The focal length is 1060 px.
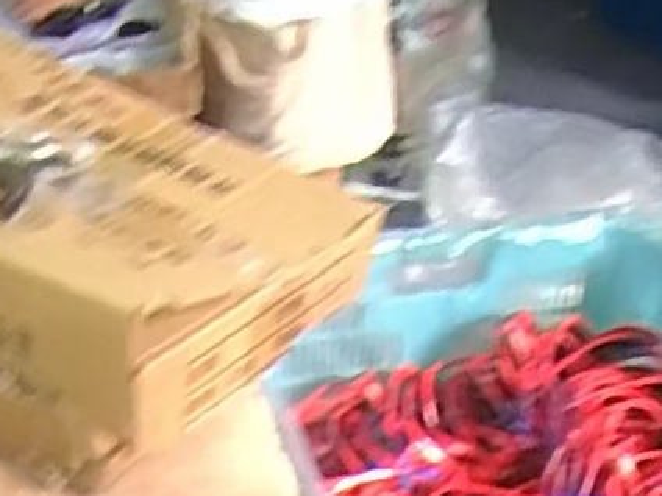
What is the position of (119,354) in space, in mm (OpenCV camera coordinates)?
(-119, 60, 589)

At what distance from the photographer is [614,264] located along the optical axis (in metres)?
1.04

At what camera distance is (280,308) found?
75.6cm

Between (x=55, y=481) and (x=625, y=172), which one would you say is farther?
(x=625, y=172)

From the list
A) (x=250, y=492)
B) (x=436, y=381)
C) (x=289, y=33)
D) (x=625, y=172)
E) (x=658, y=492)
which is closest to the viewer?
(x=250, y=492)

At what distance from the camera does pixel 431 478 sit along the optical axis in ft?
3.16

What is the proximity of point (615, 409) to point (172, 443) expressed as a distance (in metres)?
0.44

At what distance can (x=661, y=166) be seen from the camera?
1868mm

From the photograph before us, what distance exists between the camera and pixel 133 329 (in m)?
0.59

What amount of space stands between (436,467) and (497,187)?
87.8 centimetres

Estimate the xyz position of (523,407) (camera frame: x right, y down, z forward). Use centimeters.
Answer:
(18.8, 15.7, 105.1)

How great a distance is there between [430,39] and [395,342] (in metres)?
1.30

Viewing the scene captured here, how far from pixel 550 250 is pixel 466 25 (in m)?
1.29

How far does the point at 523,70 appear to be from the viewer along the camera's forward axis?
2751 mm

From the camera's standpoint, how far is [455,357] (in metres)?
1.09

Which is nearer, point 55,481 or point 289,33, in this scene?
point 55,481

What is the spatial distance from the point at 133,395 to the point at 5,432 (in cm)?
11.2

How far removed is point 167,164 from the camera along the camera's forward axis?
83.5 centimetres

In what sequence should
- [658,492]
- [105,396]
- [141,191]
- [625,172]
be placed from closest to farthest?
[105,396] < [141,191] < [658,492] < [625,172]

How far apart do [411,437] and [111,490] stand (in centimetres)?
38.7

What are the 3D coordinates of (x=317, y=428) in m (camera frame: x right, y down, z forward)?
(-0.013, 0.180, 1.054)

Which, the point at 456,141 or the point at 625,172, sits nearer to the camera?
the point at 456,141

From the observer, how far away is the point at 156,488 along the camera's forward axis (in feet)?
2.13
